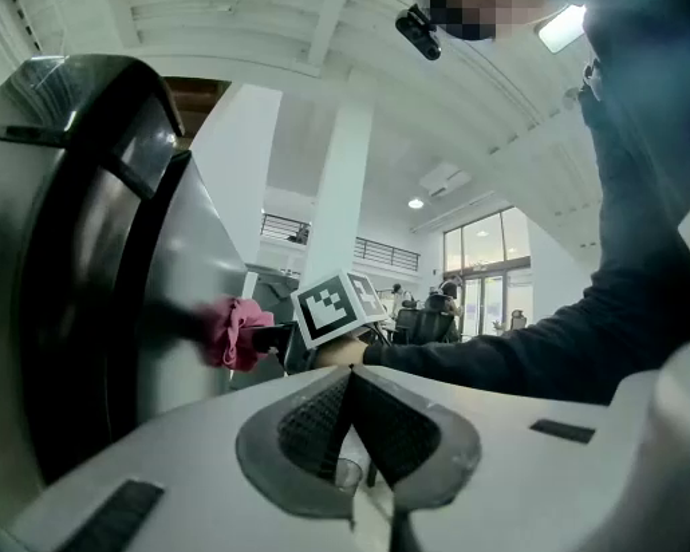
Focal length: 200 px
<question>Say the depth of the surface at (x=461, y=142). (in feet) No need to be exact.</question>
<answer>about 5 feet</answer>
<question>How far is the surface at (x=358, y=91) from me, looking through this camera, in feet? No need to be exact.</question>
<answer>about 4 feet</answer>
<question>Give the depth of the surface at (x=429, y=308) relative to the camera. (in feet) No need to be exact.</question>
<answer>about 6 feet</answer>
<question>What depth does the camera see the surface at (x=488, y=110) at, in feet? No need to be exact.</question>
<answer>about 4 feet</answer>
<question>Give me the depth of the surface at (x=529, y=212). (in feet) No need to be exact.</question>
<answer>about 7 feet</answer>
